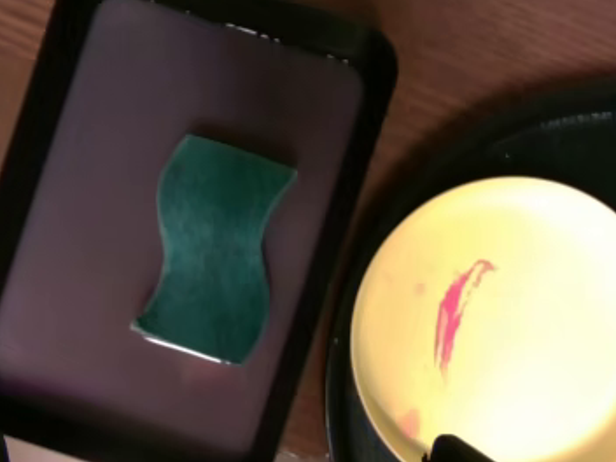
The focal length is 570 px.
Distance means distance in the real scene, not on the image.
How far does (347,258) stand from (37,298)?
186mm

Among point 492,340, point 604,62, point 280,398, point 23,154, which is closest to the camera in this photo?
point 23,154

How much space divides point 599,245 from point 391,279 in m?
0.123

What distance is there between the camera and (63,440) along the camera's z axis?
30.2 cm

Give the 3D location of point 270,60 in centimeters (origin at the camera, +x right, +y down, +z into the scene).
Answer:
(-2.4, -10.2, 34.8)

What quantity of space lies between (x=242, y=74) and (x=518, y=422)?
266 millimetres

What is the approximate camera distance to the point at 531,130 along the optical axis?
1.205 ft

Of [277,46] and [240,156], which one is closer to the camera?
[240,156]

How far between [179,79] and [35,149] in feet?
0.309

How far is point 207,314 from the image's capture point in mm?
305

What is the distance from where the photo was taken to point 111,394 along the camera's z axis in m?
0.321

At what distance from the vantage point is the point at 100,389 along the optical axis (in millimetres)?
320

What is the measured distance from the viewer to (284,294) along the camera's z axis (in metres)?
0.341

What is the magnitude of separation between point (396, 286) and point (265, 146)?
11.4 centimetres

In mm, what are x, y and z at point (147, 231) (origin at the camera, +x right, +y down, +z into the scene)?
(-96, 0, 330)

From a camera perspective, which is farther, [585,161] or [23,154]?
[585,161]

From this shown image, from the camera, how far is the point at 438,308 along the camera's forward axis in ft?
1.152

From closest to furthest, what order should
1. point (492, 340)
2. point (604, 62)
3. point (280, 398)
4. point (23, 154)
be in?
point (23, 154) < point (280, 398) < point (492, 340) < point (604, 62)

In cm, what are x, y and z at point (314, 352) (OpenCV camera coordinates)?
(0.3, 7.2, 33.8)

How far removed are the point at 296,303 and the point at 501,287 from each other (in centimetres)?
12.2

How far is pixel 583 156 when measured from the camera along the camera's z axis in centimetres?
37.2

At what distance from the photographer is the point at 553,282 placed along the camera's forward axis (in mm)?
363

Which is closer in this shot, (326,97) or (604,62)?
(326,97)
